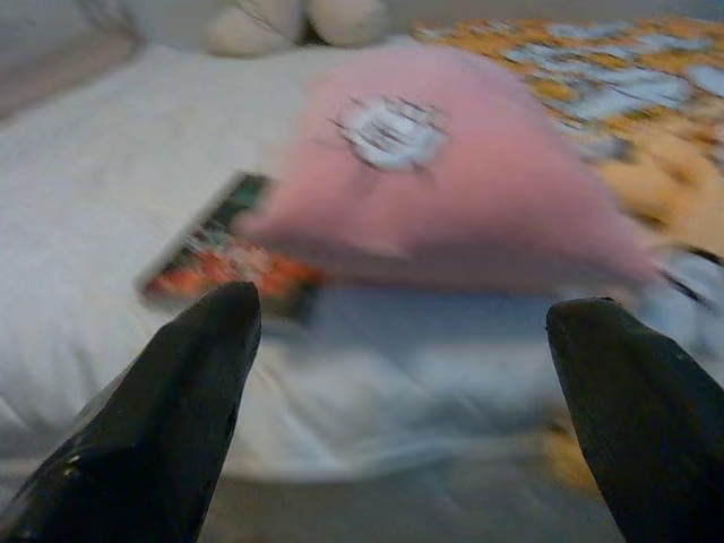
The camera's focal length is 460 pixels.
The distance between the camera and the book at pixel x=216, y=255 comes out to 0.404 m.
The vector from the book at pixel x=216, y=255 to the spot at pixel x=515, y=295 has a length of 0.254 m.
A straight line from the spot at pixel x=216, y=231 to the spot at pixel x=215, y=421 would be 0.380 m long.
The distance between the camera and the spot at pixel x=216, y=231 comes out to 0.432 m.
